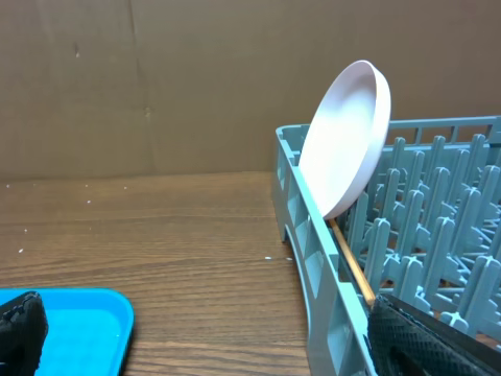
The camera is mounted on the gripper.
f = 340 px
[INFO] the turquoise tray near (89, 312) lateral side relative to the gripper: Left
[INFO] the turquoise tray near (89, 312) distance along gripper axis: 18.6 cm
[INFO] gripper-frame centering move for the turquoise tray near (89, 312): Left: 12.0 cm / down: 18.8 cm
